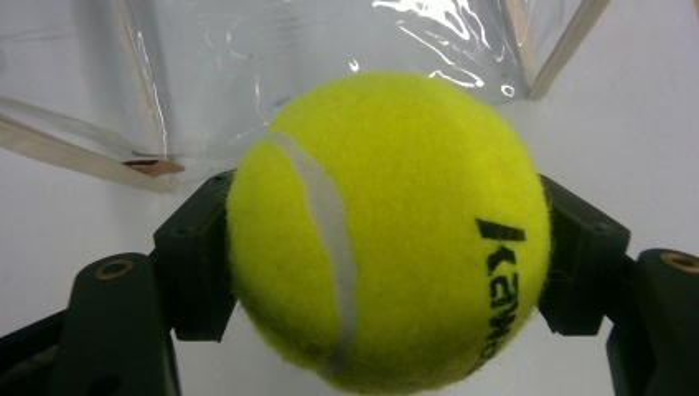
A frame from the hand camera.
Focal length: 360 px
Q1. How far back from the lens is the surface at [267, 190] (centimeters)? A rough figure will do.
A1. 7 cm.

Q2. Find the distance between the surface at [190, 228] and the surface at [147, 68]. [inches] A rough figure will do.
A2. 8 in.

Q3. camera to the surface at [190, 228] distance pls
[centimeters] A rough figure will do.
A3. 7 cm.

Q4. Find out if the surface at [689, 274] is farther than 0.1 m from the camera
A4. No.

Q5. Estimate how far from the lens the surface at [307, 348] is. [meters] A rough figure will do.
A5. 0.07 m.

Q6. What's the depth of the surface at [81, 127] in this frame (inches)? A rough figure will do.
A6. 9 in.

